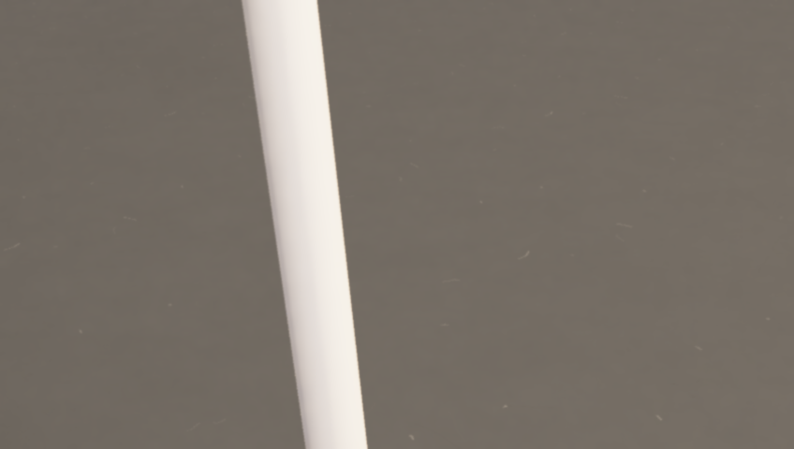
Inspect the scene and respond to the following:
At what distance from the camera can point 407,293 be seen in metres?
0.89

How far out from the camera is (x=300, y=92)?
216 millimetres

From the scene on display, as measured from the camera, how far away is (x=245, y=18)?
212mm

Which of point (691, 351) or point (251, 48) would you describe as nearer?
point (251, 48)

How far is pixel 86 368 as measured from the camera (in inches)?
31.37

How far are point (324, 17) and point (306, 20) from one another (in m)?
1.64

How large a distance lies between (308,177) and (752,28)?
1508mm

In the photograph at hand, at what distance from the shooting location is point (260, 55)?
8.39 inches

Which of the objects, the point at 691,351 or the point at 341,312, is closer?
the point at 341,312

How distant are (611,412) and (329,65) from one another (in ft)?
2.93

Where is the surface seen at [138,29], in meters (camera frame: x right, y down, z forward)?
(-0.351, -0.265, 1.800)

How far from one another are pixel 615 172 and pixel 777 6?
0.77 metres

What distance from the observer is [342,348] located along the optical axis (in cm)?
24.3

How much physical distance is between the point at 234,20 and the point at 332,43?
0.23 meters

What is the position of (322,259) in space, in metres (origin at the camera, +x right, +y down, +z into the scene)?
(-0.013, 0.006, 0.232)

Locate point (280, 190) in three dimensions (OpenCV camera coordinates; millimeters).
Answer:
(-20, -6, 225)

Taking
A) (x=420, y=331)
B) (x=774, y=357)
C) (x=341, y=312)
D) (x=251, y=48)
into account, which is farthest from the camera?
(x=420, y=331)

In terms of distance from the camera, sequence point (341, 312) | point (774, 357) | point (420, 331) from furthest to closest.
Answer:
point (420, 331), point (774, 357), point (341, 312)

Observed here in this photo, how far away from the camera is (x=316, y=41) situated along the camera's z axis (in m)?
0.21

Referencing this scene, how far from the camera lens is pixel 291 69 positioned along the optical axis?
0.21 meters

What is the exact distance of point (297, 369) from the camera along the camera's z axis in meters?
0.25

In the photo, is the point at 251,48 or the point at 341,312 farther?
the point at 341,312
